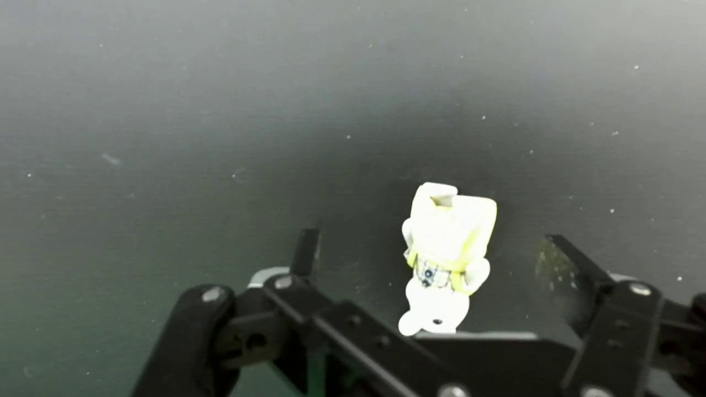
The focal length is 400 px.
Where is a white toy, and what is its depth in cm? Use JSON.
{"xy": [449, 237], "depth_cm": 18.5}
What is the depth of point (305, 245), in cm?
14.0
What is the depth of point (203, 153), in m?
0.215
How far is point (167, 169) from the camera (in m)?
0.220
